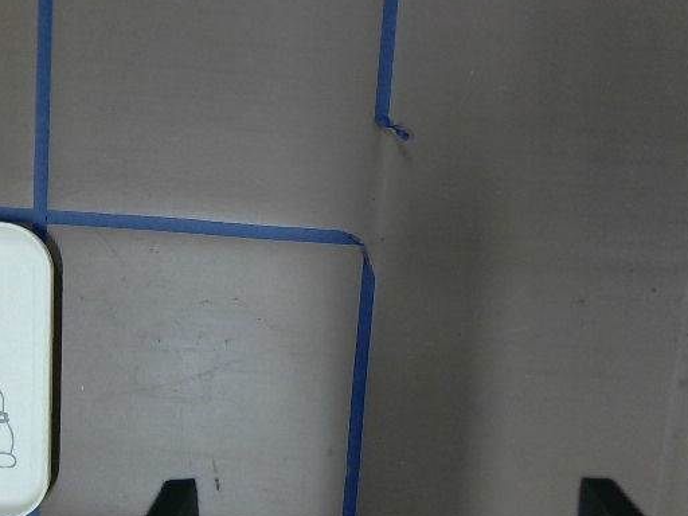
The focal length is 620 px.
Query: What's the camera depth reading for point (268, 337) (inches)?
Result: Roughly 18.3 in.
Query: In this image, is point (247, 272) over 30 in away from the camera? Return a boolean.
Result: False
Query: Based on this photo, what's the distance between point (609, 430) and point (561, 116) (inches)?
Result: Roughly 9.5 in.
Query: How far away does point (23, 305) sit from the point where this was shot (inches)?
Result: Roughly 18.0 in.
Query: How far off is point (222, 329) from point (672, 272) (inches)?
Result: Roughly 13.3 in.
